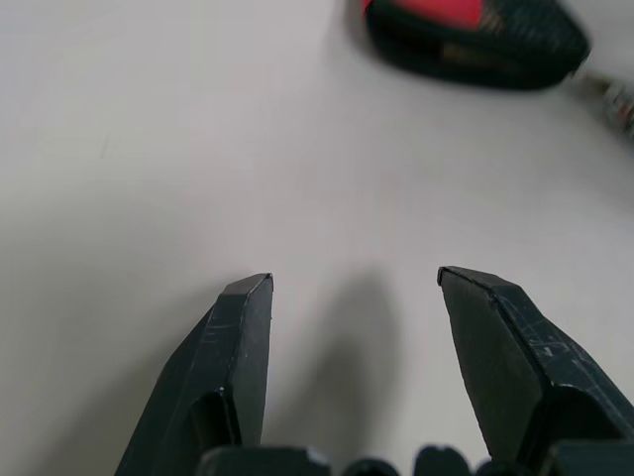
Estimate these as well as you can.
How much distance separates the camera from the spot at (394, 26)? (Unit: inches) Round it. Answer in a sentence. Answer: The estimated depth of the spot at (394, 26) from the camera is 7 in.
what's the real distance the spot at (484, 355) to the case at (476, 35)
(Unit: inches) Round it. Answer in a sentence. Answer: From the spot at (484, 355) to the case at (476, 35) it is 7 in.
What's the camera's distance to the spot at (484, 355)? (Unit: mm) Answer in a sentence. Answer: In camera coordinates, the spot at (484, 355) has a depth of 78 mm.
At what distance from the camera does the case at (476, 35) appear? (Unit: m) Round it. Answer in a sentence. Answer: The distance from the camera to the case at (476, 35) is 0.18 m.
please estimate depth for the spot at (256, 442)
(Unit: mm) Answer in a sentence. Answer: The spot at (256, 442) has a depth from the camera of 74 mm.
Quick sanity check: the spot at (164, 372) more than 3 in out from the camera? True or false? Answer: false
